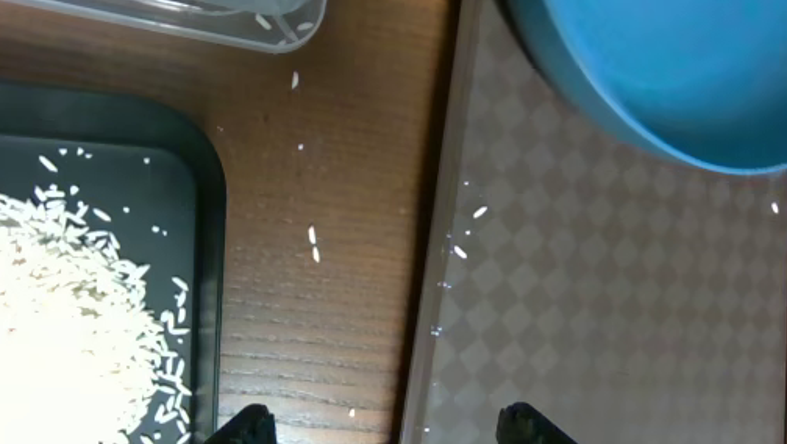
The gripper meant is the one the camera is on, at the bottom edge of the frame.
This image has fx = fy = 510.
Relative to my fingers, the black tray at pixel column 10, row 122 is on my left.
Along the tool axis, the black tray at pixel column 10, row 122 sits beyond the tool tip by 9.4 centimetres.
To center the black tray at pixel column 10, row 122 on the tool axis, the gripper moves 12.0 centimetres left and 3.8 centimetres up.
